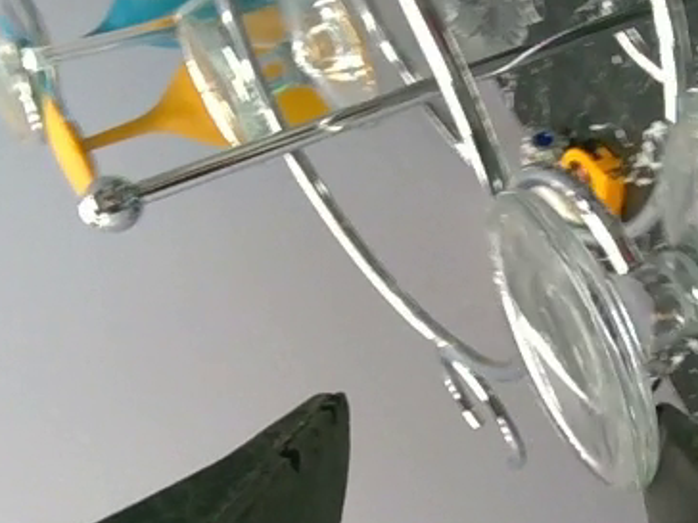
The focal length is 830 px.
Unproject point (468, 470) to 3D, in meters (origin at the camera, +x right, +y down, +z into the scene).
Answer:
(0.097, 0.167, 0.652)

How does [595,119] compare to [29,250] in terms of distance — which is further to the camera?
[29,250]

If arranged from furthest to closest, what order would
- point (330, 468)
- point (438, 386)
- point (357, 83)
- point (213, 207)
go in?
point (213, 207), point (438, 386), point (357, 83), point (330, 468)

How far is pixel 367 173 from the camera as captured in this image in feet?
2.428

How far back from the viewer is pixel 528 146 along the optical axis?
663 mm

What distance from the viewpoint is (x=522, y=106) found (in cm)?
72.0

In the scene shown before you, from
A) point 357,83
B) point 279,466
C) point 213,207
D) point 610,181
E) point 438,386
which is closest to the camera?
point 279,466

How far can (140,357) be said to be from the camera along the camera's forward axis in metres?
0.686

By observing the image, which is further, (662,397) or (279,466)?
(662,397)

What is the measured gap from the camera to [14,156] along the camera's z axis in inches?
29.22

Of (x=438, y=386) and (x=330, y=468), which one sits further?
(x=438, y=386)

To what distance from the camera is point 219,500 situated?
0.321 feet

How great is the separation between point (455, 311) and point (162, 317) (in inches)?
9.27

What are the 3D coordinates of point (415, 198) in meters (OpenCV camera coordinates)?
(0.061, -0.055, 0.731)

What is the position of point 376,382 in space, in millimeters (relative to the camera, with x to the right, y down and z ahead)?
(25, 98, 678)

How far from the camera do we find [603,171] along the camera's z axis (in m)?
0.594

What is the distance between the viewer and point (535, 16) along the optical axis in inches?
24.68

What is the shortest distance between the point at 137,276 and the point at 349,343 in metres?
0.178

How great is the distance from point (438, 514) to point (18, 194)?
42.5 centimetres

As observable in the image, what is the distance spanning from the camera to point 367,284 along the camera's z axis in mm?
704

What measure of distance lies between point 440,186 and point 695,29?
0.314 meters

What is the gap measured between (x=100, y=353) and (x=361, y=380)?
0.202 metres

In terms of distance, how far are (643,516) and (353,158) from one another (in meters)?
0.392
